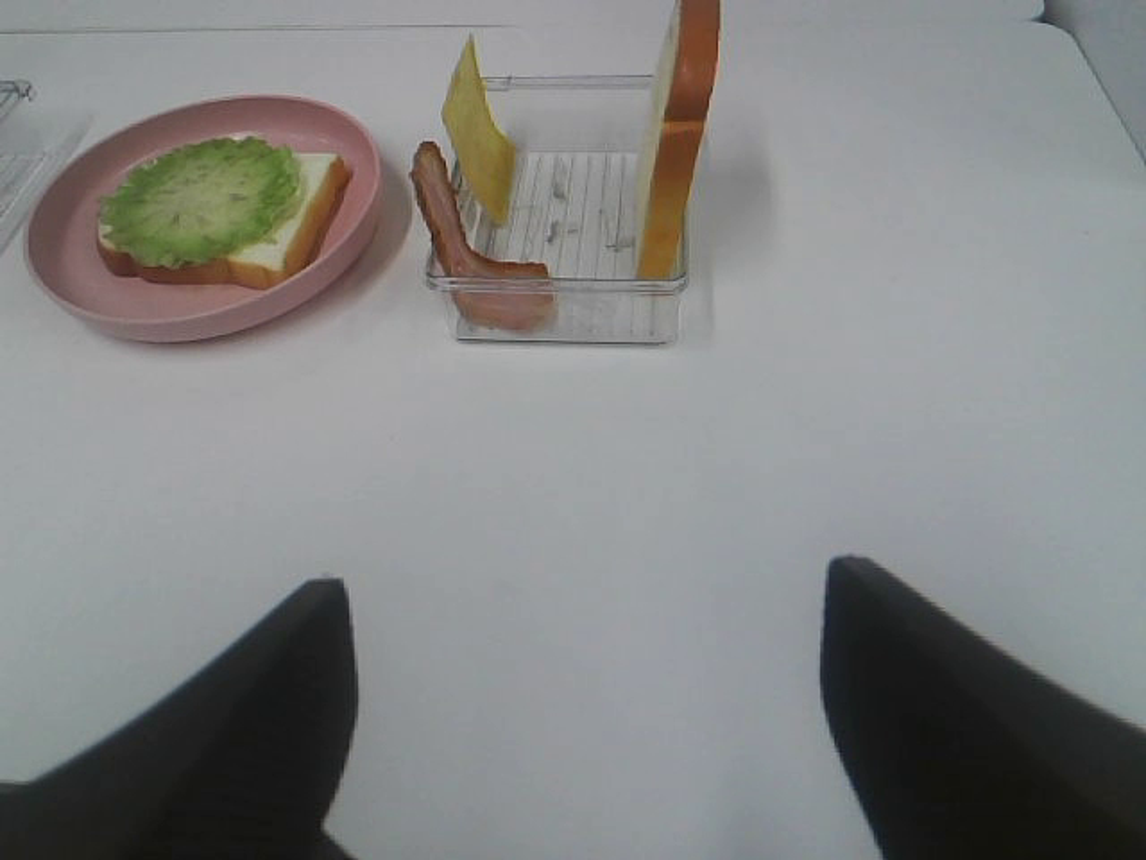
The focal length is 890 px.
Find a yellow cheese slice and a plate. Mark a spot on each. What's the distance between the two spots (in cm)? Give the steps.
Yellow cheese slice: at (484, 151), depth ≈ 53.0 cm
Plate: at (133, 309), depth ≈ 50.3 cm
Gap across the image ≈ 21.5 cm
Depth gap = 53.0 - 50.3 = 2.7 cm
Straight-line distance = √(gap across the image² + depth gap²) = √(21.5² + 2.7²) = 21.7 cm
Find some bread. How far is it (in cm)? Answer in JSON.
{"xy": [686, 70], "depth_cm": 41.0}
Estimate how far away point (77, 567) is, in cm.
40.6
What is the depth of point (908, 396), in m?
0.441
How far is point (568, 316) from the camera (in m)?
0.463
